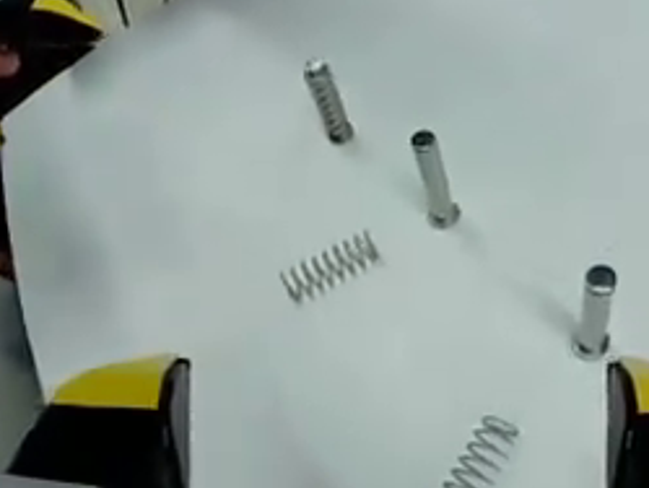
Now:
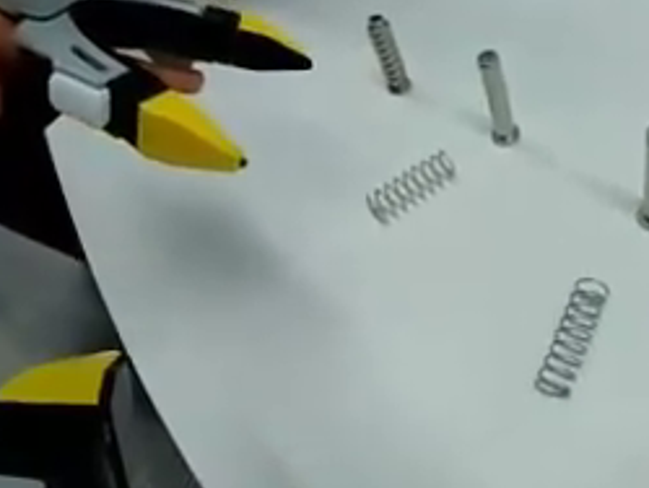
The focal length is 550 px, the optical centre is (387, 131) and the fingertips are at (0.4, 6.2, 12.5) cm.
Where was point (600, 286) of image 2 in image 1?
[510, 425]
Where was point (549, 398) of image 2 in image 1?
out of view
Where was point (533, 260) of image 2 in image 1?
[449, 373]
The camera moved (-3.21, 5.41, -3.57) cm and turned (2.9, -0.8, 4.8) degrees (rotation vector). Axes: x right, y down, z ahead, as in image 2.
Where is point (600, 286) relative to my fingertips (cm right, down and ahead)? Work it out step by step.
Same point in image 1: (510, 425)
Lens distortion: too large to triangulate
Depth ≈ 22.8 cm
Right of the camera ≈ 9.6 cm
Down from the camera ≈ 7.0 cm
From the fingertips = (right, down, depth) - fingertips = (9.6, 7.0, 22.8) - (0.4, 6.2, 12.5) = (9.2, 0.8, 10.3) cm
Between the fingers? no
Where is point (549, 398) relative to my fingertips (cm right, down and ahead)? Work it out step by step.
Same point in image 1: out of view, so can't triangulate
Depth ≈ 20.0 cm
Right of the camera ≈ 6.6 cm
Down from the camera ≈ 11.0 cm
From the fingertips = (right, down, depth) - fingertips = (6.6, 11.0, 20.0) - (0.4, 6.2, 12.5) = (6.2, 4.8, 7.5) cm
Between the fingers? no
